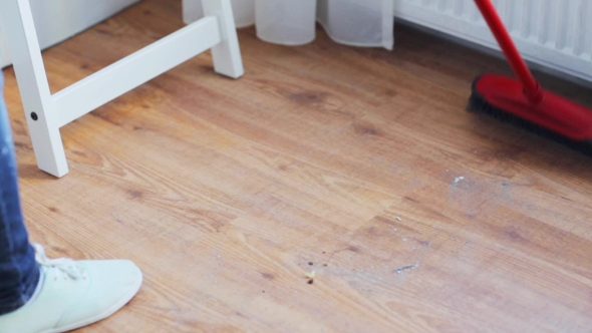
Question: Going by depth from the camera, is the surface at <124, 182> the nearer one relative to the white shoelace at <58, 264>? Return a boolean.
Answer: false

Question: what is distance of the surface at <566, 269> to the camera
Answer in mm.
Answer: Roughly 1833 millimeters.

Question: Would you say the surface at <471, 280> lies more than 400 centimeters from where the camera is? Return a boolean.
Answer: false

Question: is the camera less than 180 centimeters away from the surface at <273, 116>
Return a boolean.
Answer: false

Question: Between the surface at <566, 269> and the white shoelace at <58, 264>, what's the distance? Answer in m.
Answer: Close to 0.776 meters.

